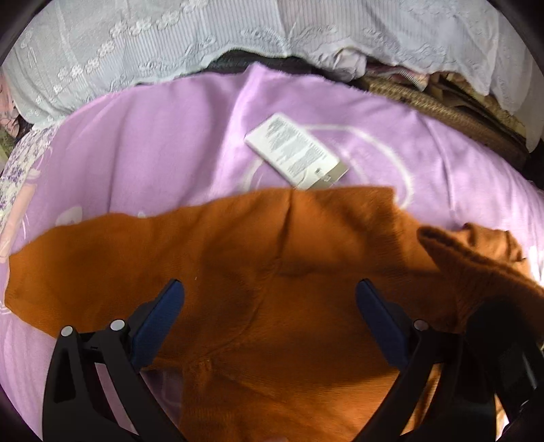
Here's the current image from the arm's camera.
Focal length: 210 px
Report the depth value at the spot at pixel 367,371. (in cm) 7.9 cm, roughly.
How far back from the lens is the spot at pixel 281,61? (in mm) Roughly 307 mm.
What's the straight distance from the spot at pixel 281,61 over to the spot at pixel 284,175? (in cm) Close to 29.9 cm.
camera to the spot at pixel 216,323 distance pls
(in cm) Looks like 10.0 cm.
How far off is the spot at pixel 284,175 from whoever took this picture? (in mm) It's about 167 mm away.
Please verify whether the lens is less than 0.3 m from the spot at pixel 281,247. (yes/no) Yes.
